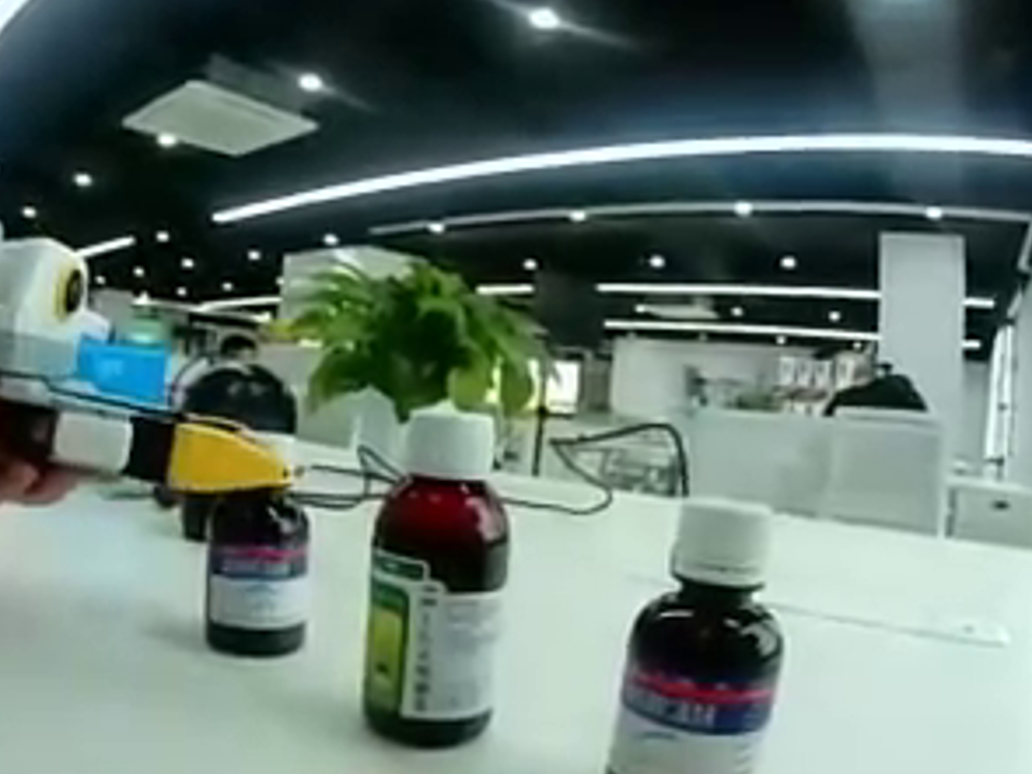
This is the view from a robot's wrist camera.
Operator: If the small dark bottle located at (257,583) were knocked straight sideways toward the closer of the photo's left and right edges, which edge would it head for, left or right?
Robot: Left
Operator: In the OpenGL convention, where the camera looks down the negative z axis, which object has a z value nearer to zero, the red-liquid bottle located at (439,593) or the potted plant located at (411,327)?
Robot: The red-liquid bottle
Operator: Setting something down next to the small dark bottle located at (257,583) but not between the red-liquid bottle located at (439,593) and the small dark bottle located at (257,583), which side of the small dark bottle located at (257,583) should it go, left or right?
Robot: Left
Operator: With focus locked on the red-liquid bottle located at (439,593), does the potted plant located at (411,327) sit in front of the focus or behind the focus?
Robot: Behind the focus
